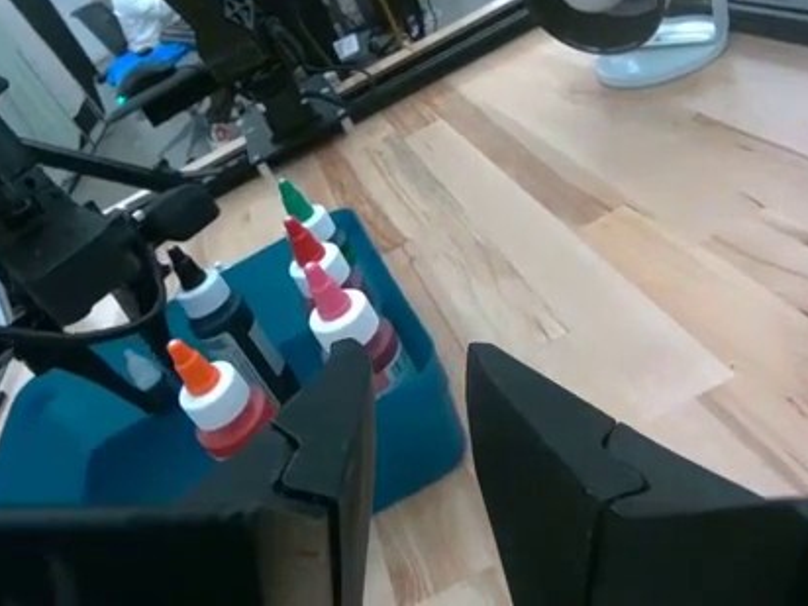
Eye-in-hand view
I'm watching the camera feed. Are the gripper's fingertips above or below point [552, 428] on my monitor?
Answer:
above
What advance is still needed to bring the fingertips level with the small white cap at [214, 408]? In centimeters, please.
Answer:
12.6 centimeters
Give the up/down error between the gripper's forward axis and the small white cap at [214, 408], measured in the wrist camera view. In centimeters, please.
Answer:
down by 9.3 centimeters
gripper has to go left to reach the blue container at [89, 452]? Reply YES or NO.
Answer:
YES
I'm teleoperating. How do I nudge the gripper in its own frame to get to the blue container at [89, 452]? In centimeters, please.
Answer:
left by 19.3 centimeters, then down by 21.7 centimeters, then forward by 25.9 centimeters
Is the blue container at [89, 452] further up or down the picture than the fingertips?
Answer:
down
